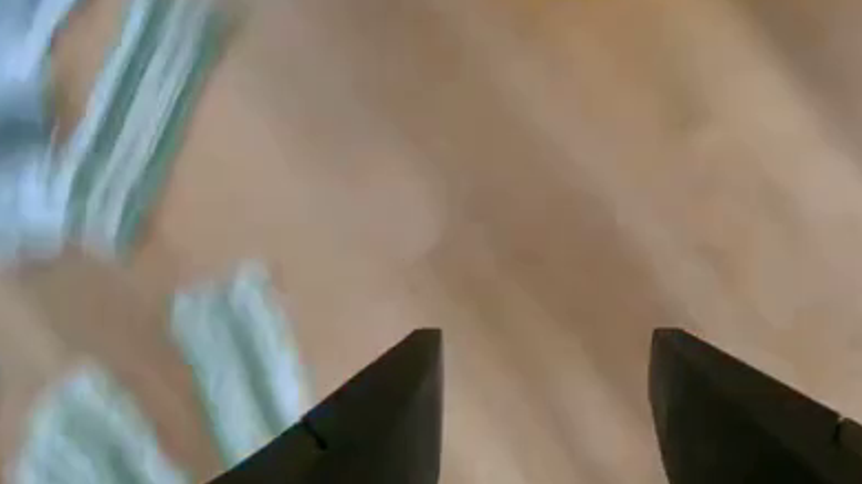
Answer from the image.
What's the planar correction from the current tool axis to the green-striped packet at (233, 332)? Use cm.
left by 8.6 cm; down by 4.7 cm
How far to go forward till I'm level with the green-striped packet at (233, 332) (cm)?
about 9.4 cm
